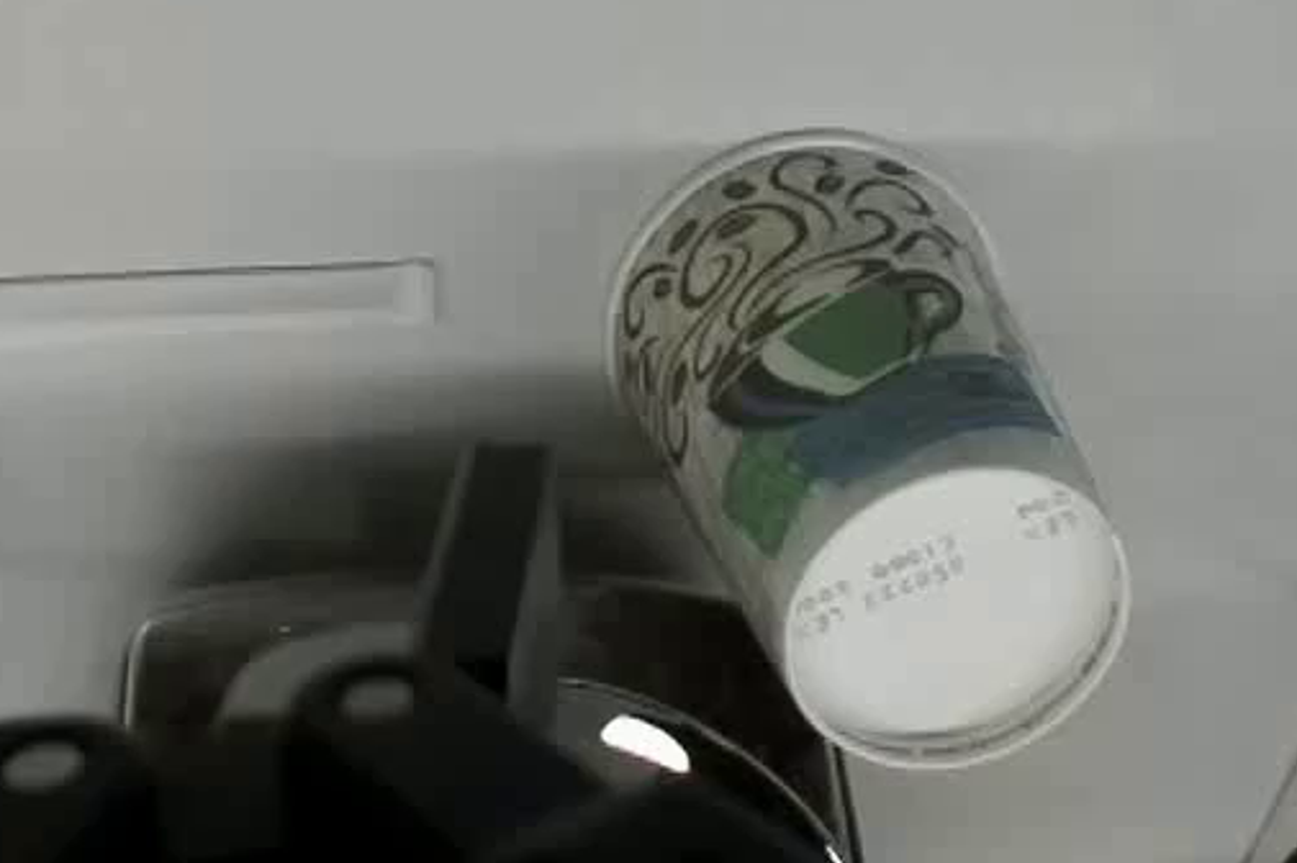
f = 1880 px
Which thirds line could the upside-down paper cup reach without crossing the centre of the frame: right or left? right
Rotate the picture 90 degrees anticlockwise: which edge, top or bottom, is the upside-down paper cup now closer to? top
